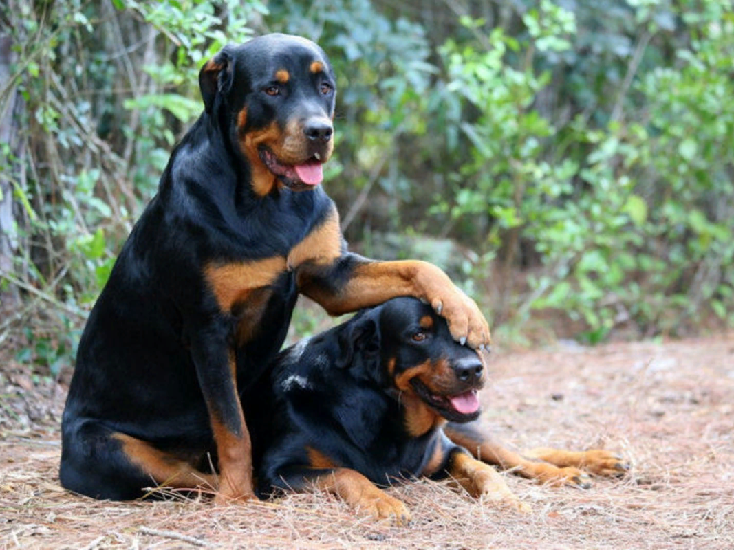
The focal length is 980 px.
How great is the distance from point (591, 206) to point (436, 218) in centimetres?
272

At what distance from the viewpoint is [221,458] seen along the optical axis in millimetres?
3716

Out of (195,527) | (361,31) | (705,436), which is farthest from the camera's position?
(361,31)

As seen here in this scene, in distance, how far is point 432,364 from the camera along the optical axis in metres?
3.92

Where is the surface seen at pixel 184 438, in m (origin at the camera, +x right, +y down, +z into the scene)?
(-0.76, 0.68, 4.06)

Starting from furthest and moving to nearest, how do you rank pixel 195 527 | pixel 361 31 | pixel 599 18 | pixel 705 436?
pixel 599 18 > pixel 361 31 > pixel 705 436 > pixel 195 527

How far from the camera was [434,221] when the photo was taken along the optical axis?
416 inches

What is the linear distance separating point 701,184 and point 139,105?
17.8 ft

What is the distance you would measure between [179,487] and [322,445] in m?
0.59

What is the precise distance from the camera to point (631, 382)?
654cm

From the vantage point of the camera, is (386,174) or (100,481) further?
(386,174)

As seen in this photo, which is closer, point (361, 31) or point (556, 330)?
point (361, 31)

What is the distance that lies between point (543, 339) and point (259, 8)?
4441 mm

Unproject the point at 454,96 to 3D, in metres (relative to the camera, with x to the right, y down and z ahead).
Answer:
(0.74, -1.51, 8.29)

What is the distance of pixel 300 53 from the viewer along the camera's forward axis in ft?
12.2

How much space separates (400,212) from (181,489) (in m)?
6.73

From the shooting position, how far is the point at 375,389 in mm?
4156

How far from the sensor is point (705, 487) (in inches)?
165

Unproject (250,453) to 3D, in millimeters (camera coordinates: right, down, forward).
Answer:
(-448, 684, 3756)

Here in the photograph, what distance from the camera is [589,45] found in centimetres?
919

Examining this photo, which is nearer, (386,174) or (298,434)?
(298,434)

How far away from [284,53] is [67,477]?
1.90 meters

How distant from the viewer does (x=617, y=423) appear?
5419 millimetres
